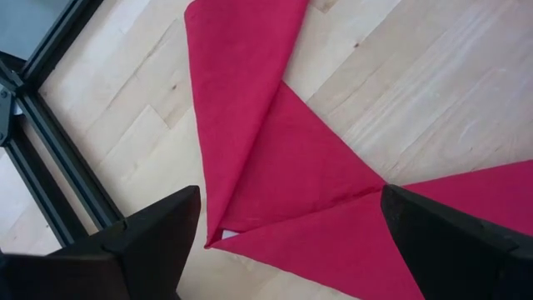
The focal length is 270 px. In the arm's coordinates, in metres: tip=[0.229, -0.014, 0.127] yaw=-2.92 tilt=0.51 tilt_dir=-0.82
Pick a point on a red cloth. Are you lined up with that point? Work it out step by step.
Red cloth: at (295, 188)
Spot straight below the gripper: (322, 187)
Gap right in the picture ≈ -0.025 m
Gap up in the picture ≈ -0.002 m
Picture right, in the arm's axes = (cos(yaw), sin(yaw)) = (cos(-2.92), sin(-2.92)) = (-0.976, -0.220)
Picture up, in the arm's axes = (-sin(yaw), cos(yaw)) = (0.220, -0.976)
Move = gap right × picture right + gap up × picture up = -0.025 × (-0.976, -0.220) + (-0.002) × (0.220, -0.976) = (0.024, 0.007) m
Goal = tip + move = (0.229, -0.014) + (0.024, 0.007) = (0.253, -0.007) m
Length of the move = √(0.024² + 0.007²) = 0.025 m
Lined up (within 0.02 m)? 0.025 ≥ 0.02, so no
